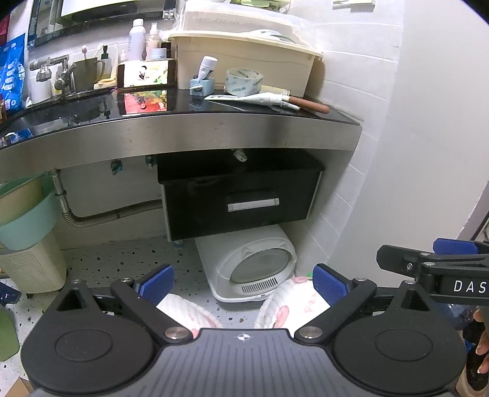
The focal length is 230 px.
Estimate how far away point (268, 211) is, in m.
0.665
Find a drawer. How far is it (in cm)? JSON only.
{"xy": [211, 193], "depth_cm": 55.4}
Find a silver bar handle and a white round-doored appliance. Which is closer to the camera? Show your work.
Silver bar handle: at (272, 202), depth ≈ 61.1 cm
White round-doored appliance: at (245, 265), depth ≈ 74.5 cm
Compare the depths: 61.1 < 74.5
Closer: silver bar handle
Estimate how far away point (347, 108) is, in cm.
52.6
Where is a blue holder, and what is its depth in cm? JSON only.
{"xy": [207, 84], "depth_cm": 44.4}
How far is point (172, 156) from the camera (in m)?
0.575
